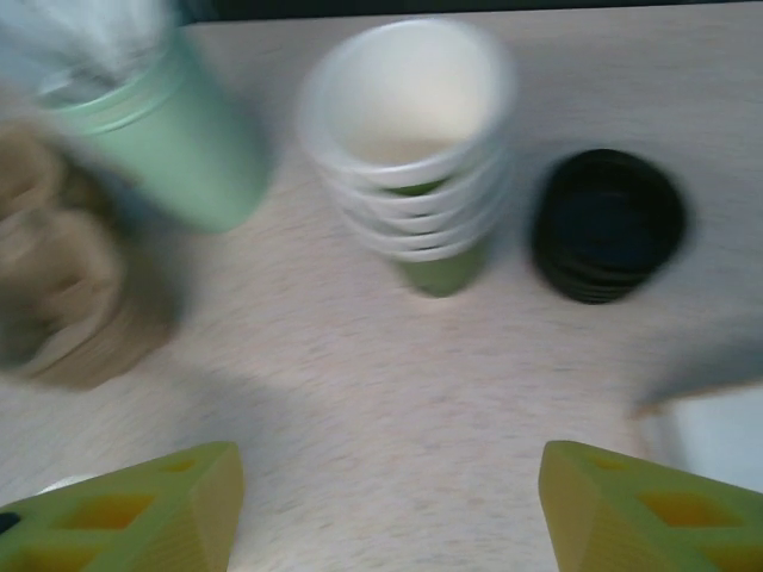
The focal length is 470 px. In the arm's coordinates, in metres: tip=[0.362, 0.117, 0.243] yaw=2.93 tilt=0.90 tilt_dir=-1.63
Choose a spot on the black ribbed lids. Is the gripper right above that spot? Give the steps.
Black ribbed lids: at (608, 227)
Going straight down, the gripper lands at: (458, 490)
Offset right in the image ≈ 0.111 m
Offset up in the image ≈ 0.154 m
Image right, in the arm's axes = (cos(yaw), sin(yaw)) = (cos(2.93), sin(2.93)) = (-0.978, 0.210)
Image up, in the arm's axes = (-sin(yaw), cos(yaw)) = (-0.210, -0.978)
Move = offset right · image right + offset up · image up = 0.111 · (-0.978, 0.210) + 0.154 · (-0.210, -0.978) = (-0.141, -0.127) m
Goal = tip + move = (0.362, 0.117) + (-0.141, -0.127) = (0.221, -0.010) m
Length of the move = √((-0.141)² + (-0.127)²) = 0.190 m
Lined up (within 0.02 m)? 0.190 ≥ 0.02, so no
